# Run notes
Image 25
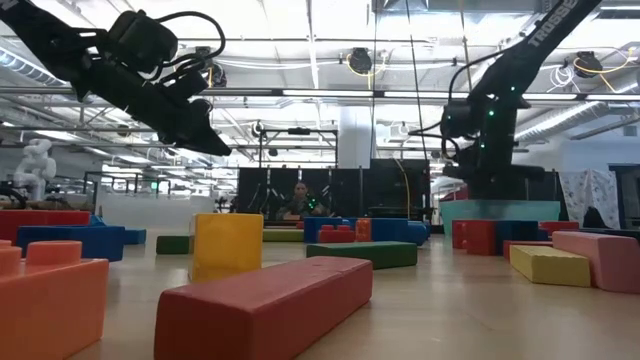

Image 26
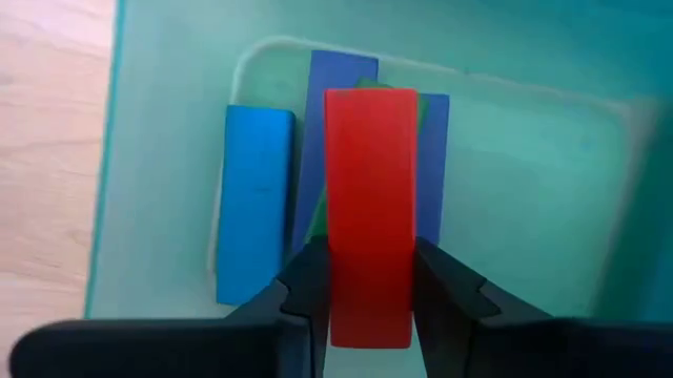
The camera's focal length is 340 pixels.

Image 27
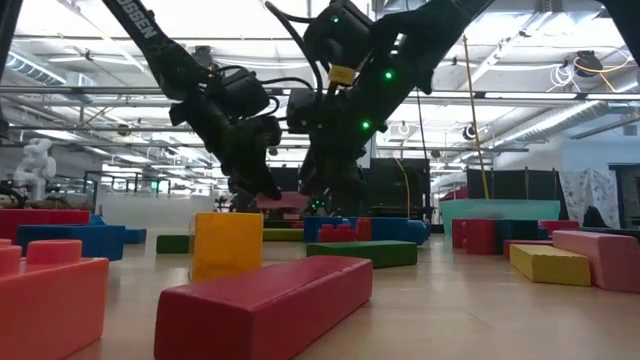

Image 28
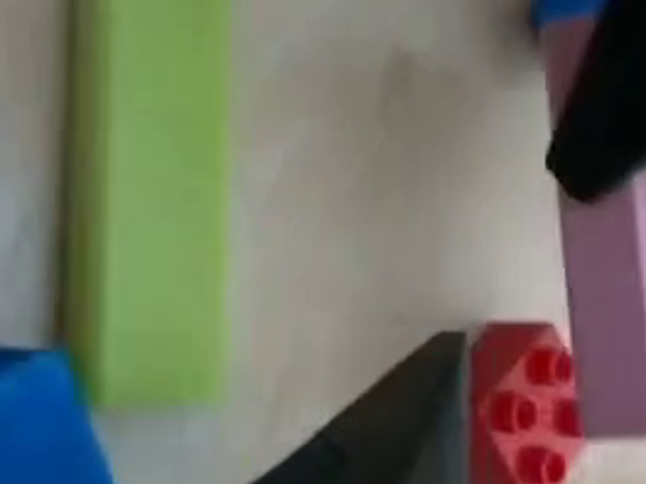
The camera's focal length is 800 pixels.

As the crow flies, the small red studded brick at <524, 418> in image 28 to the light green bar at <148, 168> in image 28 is 9.8 centimetres.
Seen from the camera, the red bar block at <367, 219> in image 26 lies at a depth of 9.2 centimetres.
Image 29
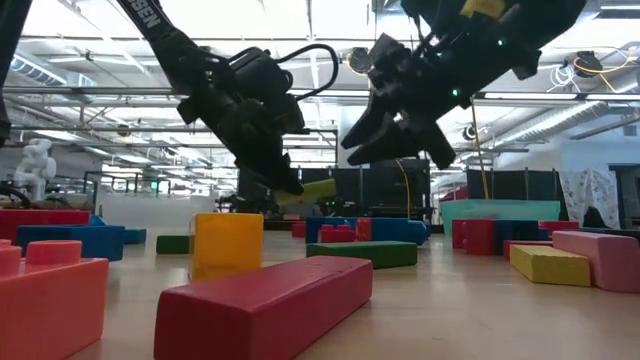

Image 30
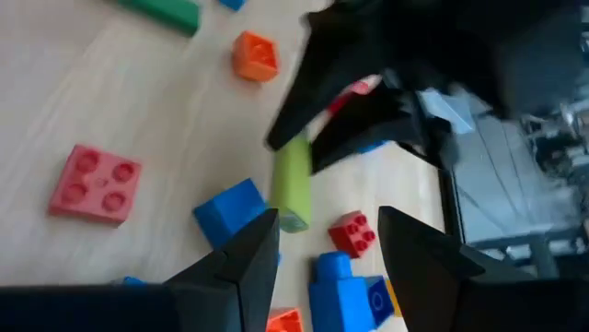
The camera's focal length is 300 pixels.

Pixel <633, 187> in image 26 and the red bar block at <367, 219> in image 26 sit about 13.0 centimetres from each other.
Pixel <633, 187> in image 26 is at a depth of 14.5 centimetres.
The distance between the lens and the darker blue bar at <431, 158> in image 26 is 12.3 centimetres.
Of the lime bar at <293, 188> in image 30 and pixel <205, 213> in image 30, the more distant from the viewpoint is pixel <205, 213> in image 30.
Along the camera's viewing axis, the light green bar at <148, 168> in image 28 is 13.6 centimetres out.
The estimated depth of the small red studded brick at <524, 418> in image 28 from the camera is 17.7 centimetres.
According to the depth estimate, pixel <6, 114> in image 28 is 13.9 centimetres from the camera.
